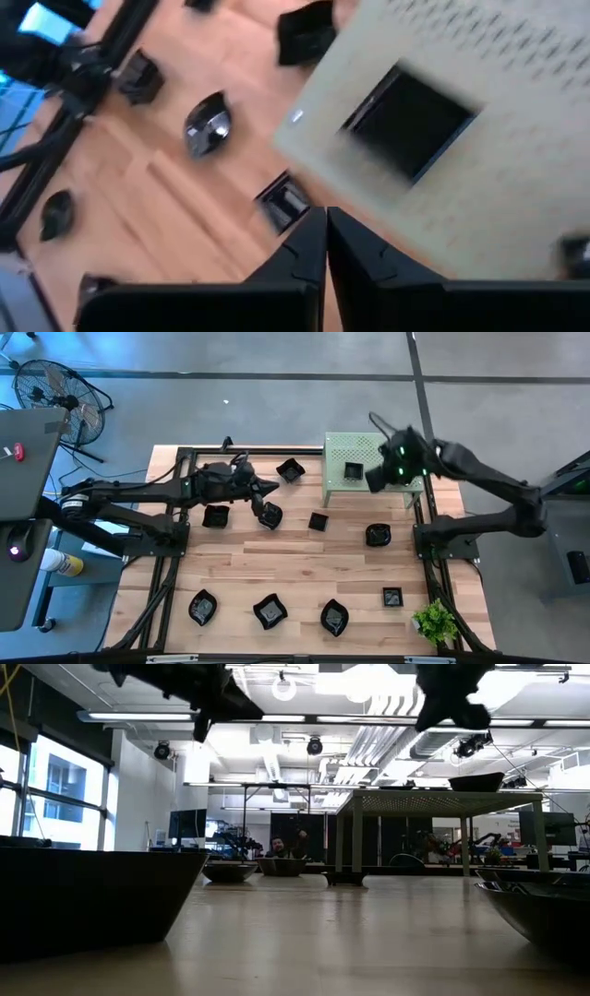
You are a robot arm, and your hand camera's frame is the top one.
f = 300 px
Query: Measured only along the gripper's pointing direction, how far away from the fingertips is the square plate at column 411, row 120 in centimetres? Tell me briefly.
Result: About 9.3 centimetres along the axis.
Query: Please state the horizontal and vertical adjustment that aligns the gripper's axis with the square plate at column 411, row 120. Measure in centimetres. Reply in plain English.
Result: 6.0 centimetres to the right and 1.7 centimetres up, then it's aligned.
